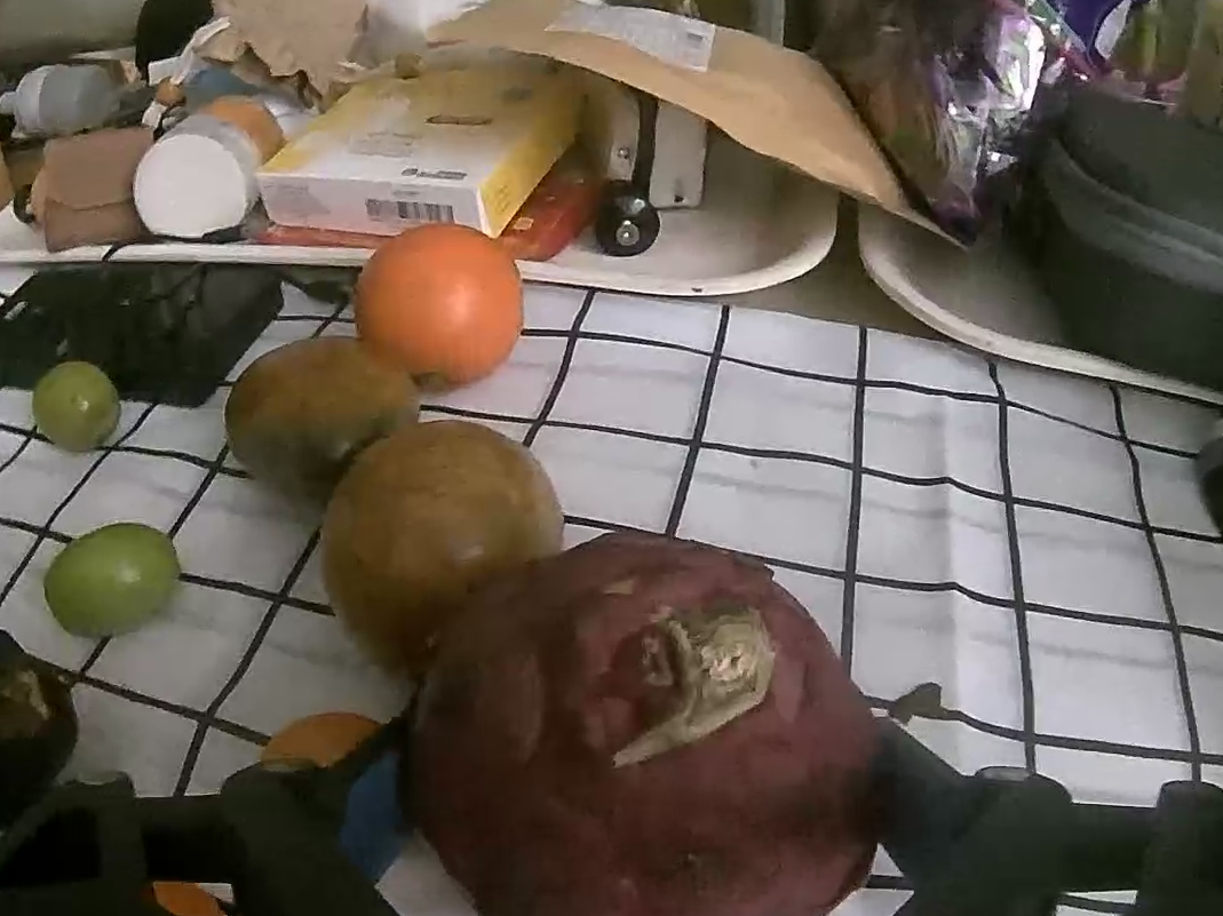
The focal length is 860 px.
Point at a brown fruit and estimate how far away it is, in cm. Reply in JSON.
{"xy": [438, 508], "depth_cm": 15.9}
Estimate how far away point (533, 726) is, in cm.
10.4
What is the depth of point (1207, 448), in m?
0.234
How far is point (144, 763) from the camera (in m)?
0.169
